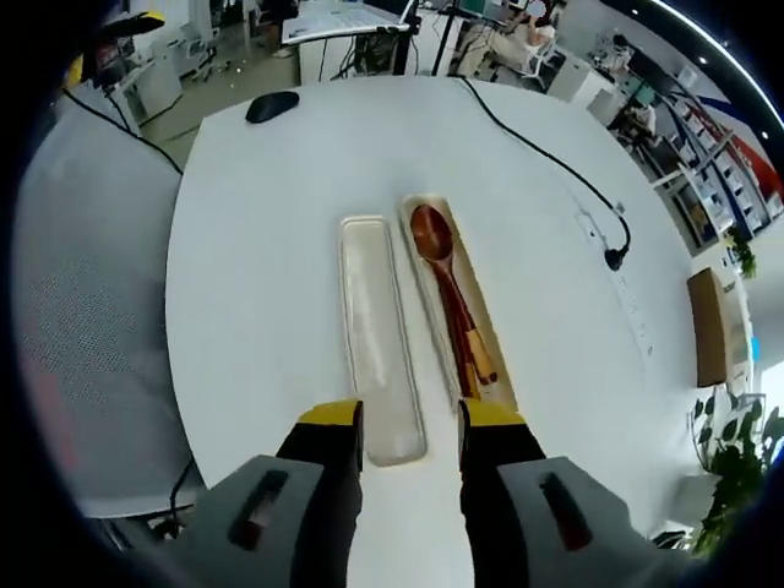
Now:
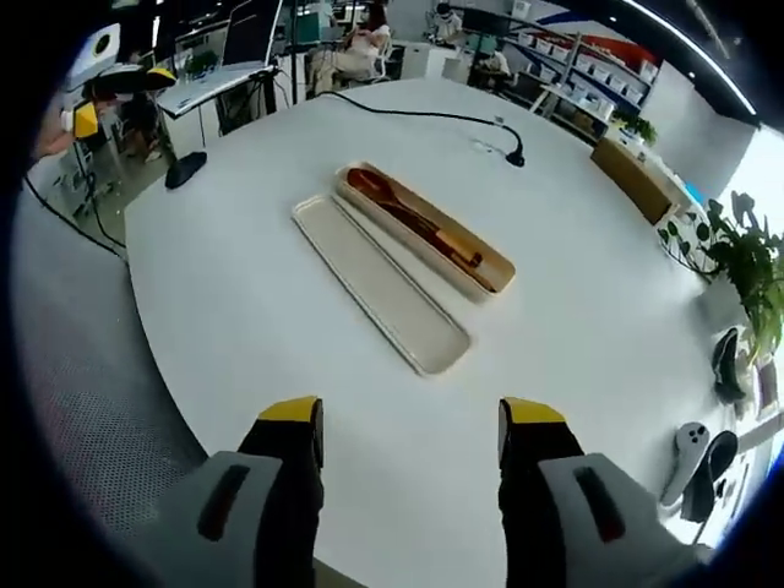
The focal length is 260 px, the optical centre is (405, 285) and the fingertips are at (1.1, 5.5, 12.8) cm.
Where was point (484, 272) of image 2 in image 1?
[485, 394]
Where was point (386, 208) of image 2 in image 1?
[434, 273]
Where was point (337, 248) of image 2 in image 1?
[359, 295]
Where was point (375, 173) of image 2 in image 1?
[445, 220]
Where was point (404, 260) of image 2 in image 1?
[415, 334]
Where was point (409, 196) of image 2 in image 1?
[465, 270]
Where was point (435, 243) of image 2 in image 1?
[458, 339]
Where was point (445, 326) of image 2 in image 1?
[413, 428]
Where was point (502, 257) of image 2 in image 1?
[512, 391]
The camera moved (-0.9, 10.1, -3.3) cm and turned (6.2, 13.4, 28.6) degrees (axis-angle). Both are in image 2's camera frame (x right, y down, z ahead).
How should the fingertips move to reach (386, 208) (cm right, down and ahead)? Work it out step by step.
Match in image 1: (434, 273)
Lens distortion: small
Without the rotation = (434, 273) rotated by (-6.2, -13.4, -28.6) degrees = (373, 303)
Shift in y = 303 - 208 = 95 px
Pixels from centre = 303 - 285 = 18 px
Depth = (focal length · move down - pixels from centre · move ahead) / shift = (260 · 10.1 - 18 · (-3.3)) / 95 = (2626 - (-59.4)) / 95 = 2685.4 / 95 = 28.3 cm
Right of the camera ≈ -2.2 cm
Down from the camera ≈ -8.6 cm
From the fingertips = (right, down, depth) - fingertips = (-2.2, -8.6, 28.3) - (1.1, 5.5, 12.8) = (-3.3, -14.1, 15.5) cm
Between the fingers? no
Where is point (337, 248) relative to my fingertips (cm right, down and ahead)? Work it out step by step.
Match in image 1: (359, 295)
Lens distortion: small
Without the rotation = (359, 295) rotated by (-6.2, -13.4, -28.6) degrees = (313, 362)
Shift in y = 362 - 248 = 114 px
Pixels from centre = 362 - 285 = 77 px
Depth = (focal length · move down - pixels from centre · move ahead) / shift = (260 · 10.1 - 77 · (-3.3)) / 114 = (2626 - (-254.1)) / 114 = 2880.1 / 114 = 25.3 cm
Right of the camera ≈ -6.9 cm
Down from the camera ≈ -3.7 cm
From the fingertips = (right, down, depth) - fingertips = (-6.9, -3.7, 25.3) - (1.1, 5.5, 12.8) = (-8.0, -9.2, 12.5) cm
Between the fingers? no
